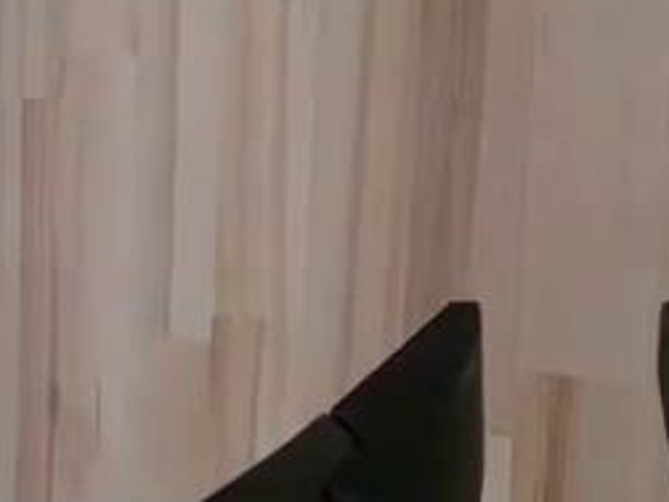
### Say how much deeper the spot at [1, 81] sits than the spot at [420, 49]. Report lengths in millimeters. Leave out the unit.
122

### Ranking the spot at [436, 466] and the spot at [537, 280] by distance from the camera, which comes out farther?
spot at [537, 280]

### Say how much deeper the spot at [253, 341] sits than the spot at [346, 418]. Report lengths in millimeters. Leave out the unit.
300

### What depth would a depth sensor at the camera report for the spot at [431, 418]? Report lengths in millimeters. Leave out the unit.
74

